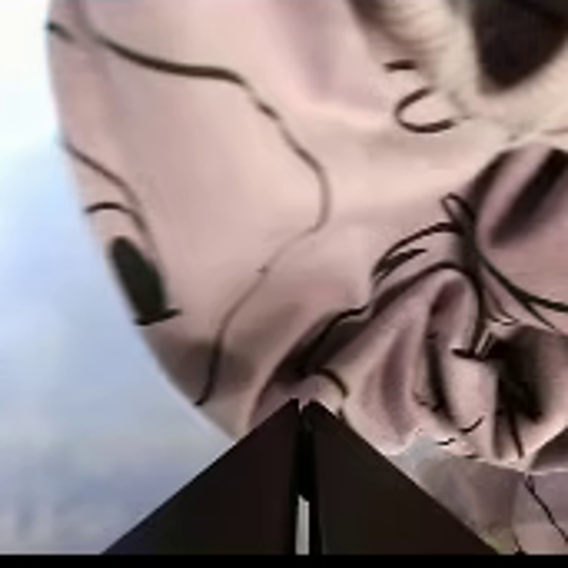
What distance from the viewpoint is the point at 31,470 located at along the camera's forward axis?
16.1 centimetres

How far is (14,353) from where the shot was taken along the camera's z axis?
147mm

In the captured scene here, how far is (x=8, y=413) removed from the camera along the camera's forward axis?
0.497ft

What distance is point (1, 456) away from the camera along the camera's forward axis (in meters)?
0.155

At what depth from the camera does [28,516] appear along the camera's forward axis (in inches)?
6.49
